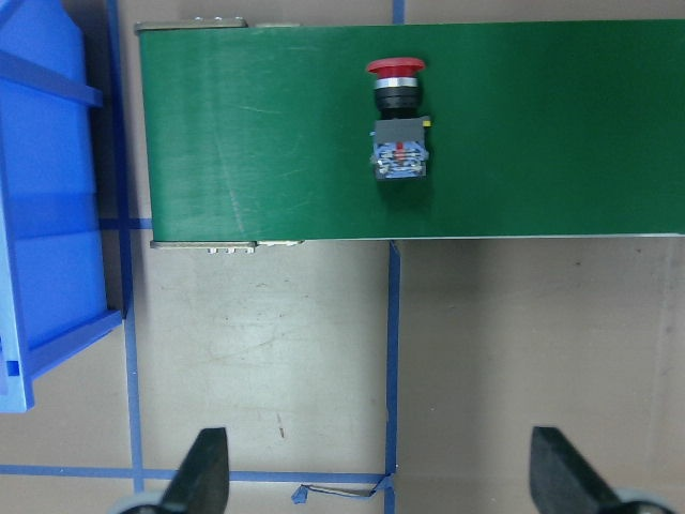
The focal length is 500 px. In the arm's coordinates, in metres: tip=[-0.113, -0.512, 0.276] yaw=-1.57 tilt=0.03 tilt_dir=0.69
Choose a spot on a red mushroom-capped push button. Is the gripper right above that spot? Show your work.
Red mushroom-capped push button: pixel (396, 66)
Where the gripper would land: (368, 295)
Gap right in the picture ≈ 0.020 m
Gap up in the picture ≈ 0.172 m
Picture right, in the arm's axes = (cos(yaw), sin(yaw)) = (cos(-1.57), sin(-1.57)) = (0.001, -1.000)
Picture up, in the arm's axes = (-sin(yaw), cos(yaw)) = (1.000, 0.001)
Move = gap right × picture right + gap up × picture up = 0.020 × (0.001, -1.000) + 0.172 × (1.000, 0.001) = (0.172, -0.020) m
New position = tip + move = (-0.113, -0.512) + (0.172, -0.020) = (0.059, -0.532) m
Length of the move = √(0.172² + (-0.020)²) = 0.173 m
Lined up (within 0.02 m)? 0.173 ≥ 0.02, so no
